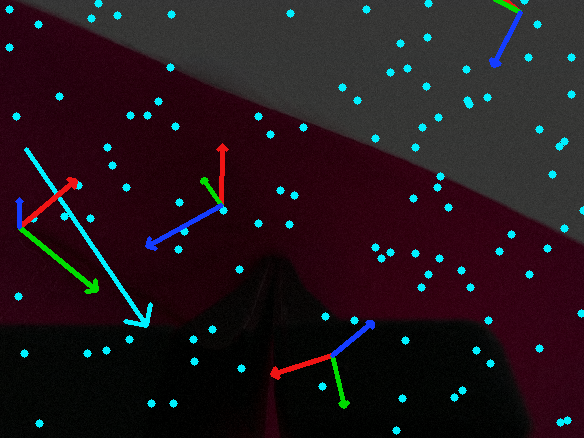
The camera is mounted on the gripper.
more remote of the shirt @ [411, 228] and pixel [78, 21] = the shirt @ [411, 228]
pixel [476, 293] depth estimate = 18.0 cm
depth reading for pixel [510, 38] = 14.9 cm
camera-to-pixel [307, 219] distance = 15.1 cm
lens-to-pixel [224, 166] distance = 13.8 cm
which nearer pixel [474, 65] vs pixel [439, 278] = pixel [474, 65]
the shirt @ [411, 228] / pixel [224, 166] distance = 8.8 cm
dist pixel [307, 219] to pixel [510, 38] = 11.5 cm
